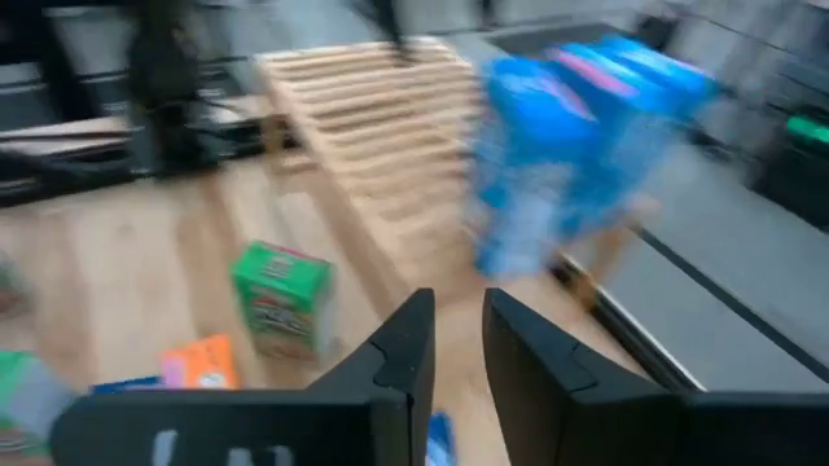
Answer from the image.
[request] Hooking the orange box seen at (197, 366) and towing it rightward across the picture would take it which way, away from the centre or toward the centre?
[reply] toward the centre
[request] In standard image coordinates, is the x value of the green box seen at (283, 278) less than half the image width?
[reply] yes
[request] If something struck the green box seen at (283, 278) on its left as seen in the photo, would the green box seen at (283, 278) move toward the edge or the middle of the frame?
[reply] the middle
